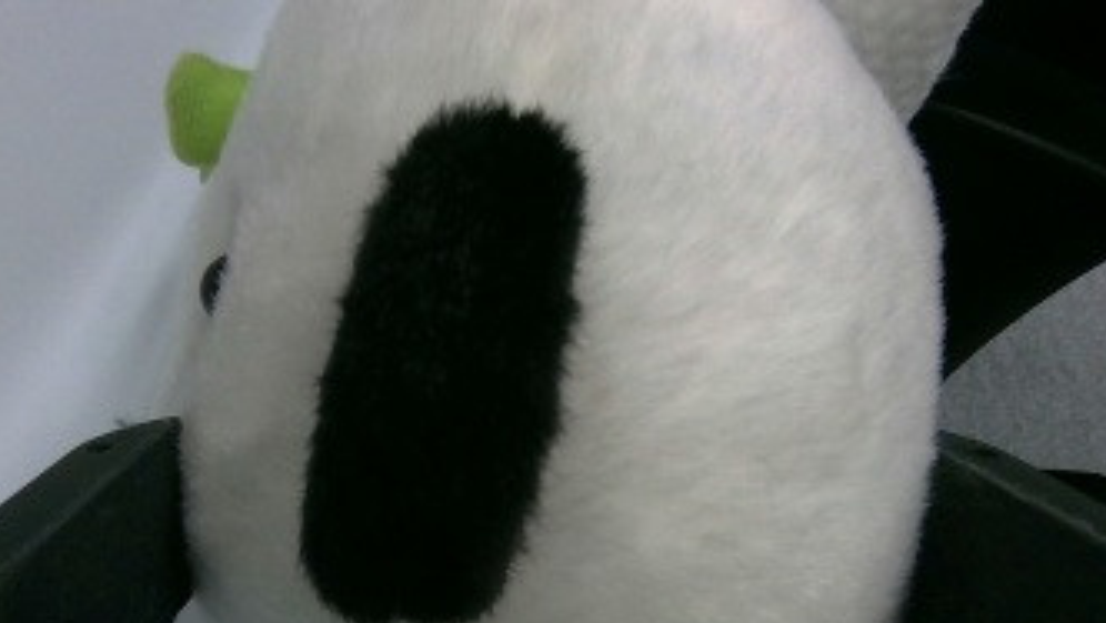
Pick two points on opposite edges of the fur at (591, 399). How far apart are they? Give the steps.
Actual span: about 8.1 cm
Opposite edges: (184, 399), (934, 399)
Apparent span = 934 - 184 = 750 px
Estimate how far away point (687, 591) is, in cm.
6.4
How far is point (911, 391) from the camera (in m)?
0.071
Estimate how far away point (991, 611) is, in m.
0.073
